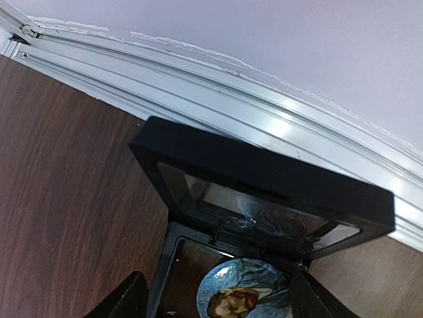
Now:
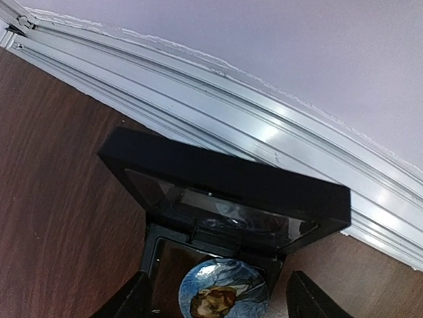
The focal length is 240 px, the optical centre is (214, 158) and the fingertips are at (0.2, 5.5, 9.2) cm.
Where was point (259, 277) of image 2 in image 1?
[284, 282]
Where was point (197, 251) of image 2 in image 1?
[219, 252]
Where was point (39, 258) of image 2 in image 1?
[54, 270]
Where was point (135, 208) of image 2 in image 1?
[155, 215]
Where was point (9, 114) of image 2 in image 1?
[17, 123]
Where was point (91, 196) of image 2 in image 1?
[107, 204]
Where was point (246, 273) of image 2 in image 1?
[272, 277]
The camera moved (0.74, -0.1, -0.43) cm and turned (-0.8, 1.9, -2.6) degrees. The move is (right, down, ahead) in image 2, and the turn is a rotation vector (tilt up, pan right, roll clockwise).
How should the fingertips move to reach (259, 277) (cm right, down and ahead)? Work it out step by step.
Same point in image 1: (284, 282)
Lens distortion: too large to triangulate
Depth by eye ~ 9.9 cm
Right of the camera ~ 2.0 cm
Down from the camera ~ 5.4 cm
From the fingertips = (right, down, depth) - fingertips = (2.0, 5.4, 9.9) - (0.2, 5.5, 9.2) = (1.8, -0.1, 0.7) cm
Between the fingers? maybe
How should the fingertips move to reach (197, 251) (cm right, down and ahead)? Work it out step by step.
Same point in image 1: (219, 252)
Lens distortion: too large to triangulate
Depth by eye ~ 10.9 cm
Right of the camera ~ -0.9 cm
Down from the camera ~ 4.4 cm
From the fingertips = (right, down, depth) - fingertips = (-0.9, 4.4, 10.9) - (0.2, 5.5, 9.2) = (-1.1, -1.1, 1.7) cm
Between the fingers? no
